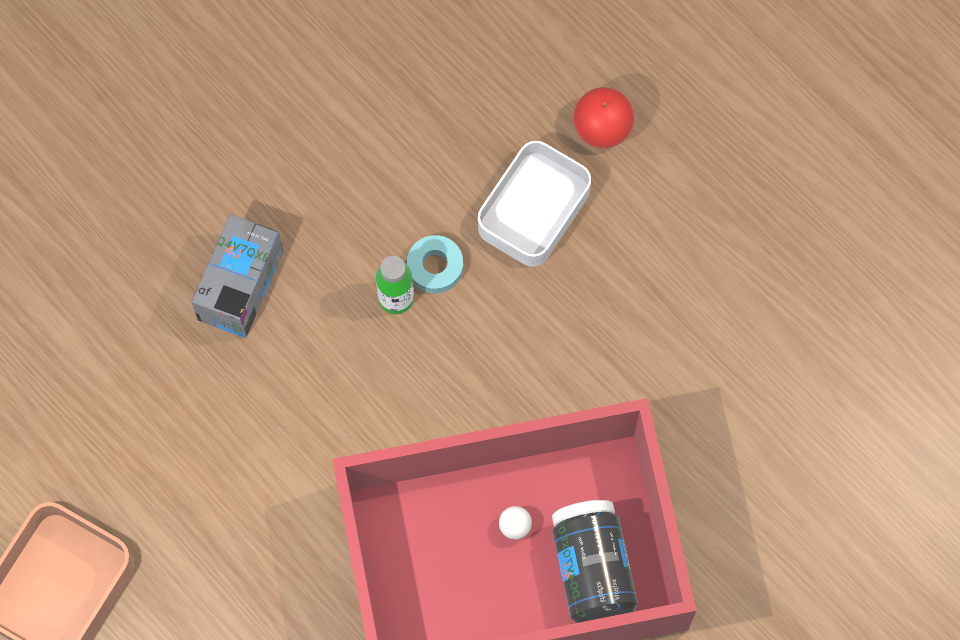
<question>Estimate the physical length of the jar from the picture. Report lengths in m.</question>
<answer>~0.14 m</answer>
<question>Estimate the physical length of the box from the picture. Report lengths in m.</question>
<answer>~0.14 m</answer>
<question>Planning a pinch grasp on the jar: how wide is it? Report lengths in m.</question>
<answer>~0.08 m</answer>
